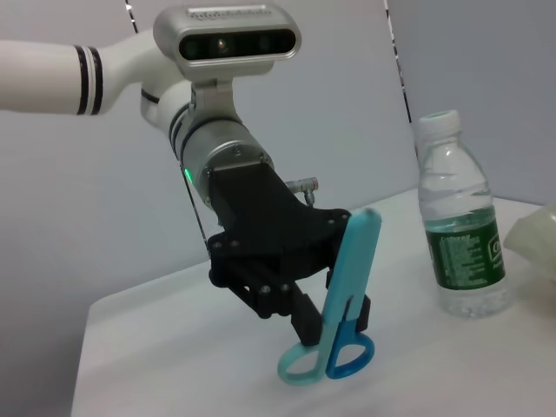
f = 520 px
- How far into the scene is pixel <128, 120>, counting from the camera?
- about 0.800m
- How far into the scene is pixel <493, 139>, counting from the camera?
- about 0.733m
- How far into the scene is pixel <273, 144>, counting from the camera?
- about 0.865m
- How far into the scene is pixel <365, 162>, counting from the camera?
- about 0.914m
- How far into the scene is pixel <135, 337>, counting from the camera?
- about 0.622m
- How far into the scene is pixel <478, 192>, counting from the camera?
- about 0.437m
